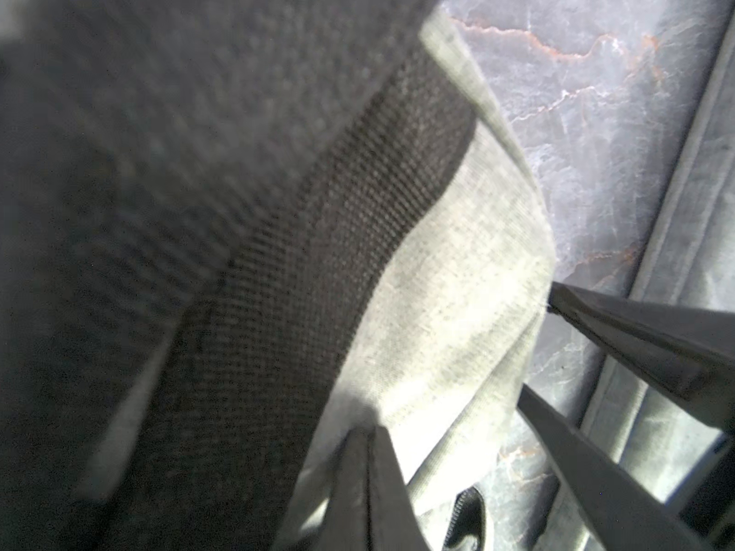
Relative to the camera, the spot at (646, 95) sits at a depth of 16.5cm.
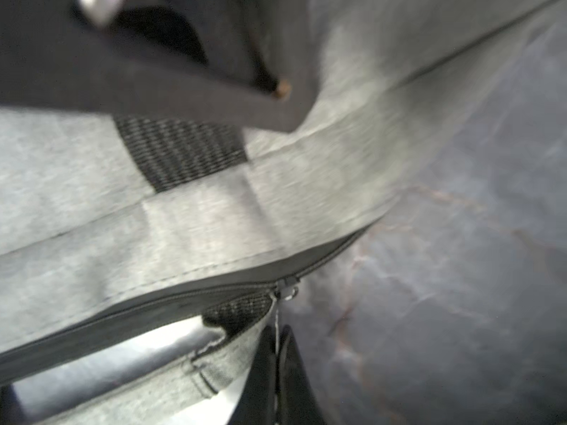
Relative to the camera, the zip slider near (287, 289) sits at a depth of 9.6cm.
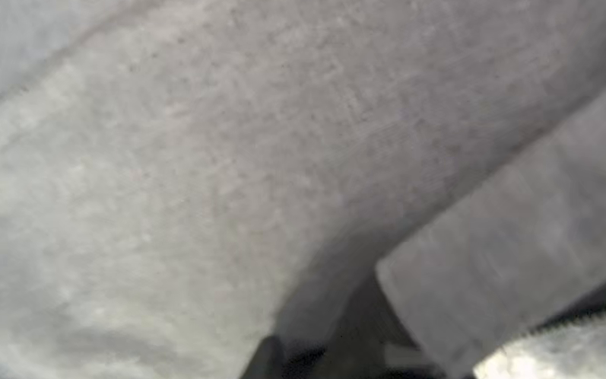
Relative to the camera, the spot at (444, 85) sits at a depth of 8.1cm.
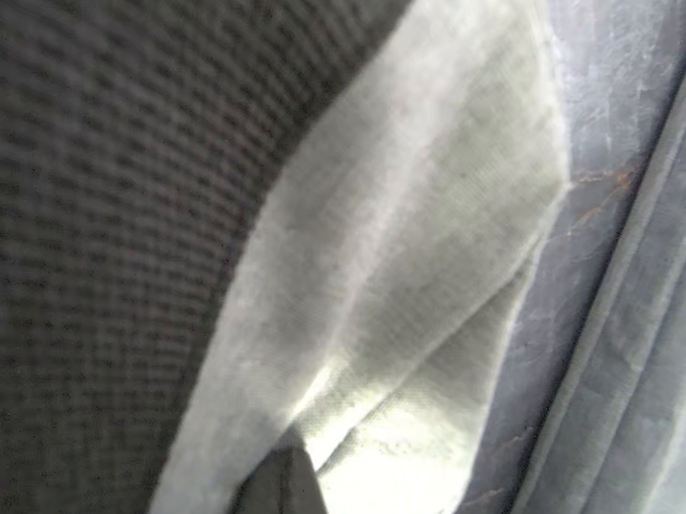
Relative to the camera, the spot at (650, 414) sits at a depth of 17.2cm.
